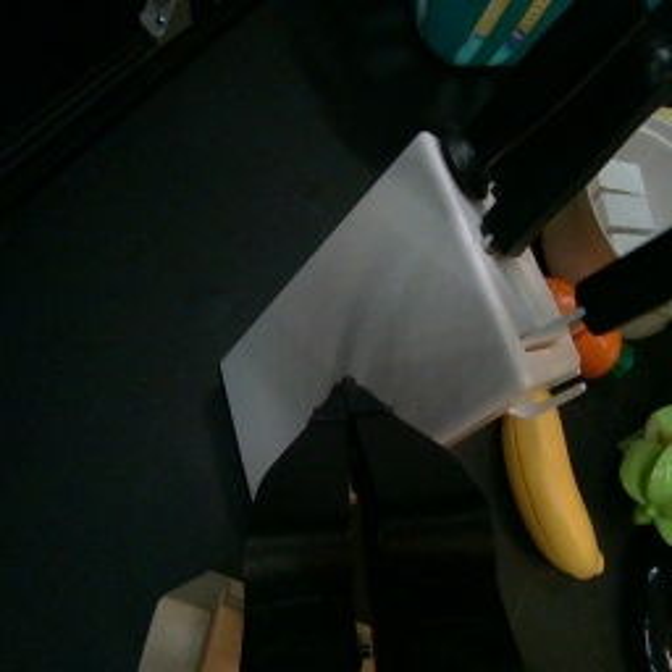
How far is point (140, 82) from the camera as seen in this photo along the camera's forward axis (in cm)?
24.4

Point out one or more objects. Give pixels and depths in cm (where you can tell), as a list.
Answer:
- banana [547,500]: 22.0 cm
- cleaver [397,316]

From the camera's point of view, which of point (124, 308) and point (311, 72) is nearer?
point (124, 308)

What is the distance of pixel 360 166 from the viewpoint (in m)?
0.27

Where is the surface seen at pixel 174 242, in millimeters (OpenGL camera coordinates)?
(-87, 39, -220)

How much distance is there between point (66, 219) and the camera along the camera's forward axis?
0.692 ft

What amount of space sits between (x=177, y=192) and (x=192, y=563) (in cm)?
14.6

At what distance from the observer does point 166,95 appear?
24.7 centimetres

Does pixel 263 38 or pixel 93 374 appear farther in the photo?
pixel 263 38

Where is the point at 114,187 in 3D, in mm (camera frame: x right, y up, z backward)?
(-121, 62, -222)

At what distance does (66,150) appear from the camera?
22.0 centimetres

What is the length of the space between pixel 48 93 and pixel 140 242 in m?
0.08

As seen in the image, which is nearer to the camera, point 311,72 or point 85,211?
point 85,211

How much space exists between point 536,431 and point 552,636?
0.08 meters

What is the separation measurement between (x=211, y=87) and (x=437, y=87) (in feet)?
0.54

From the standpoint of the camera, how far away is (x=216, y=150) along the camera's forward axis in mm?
243

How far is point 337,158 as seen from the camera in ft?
0.86

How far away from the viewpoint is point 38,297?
0.20 metres
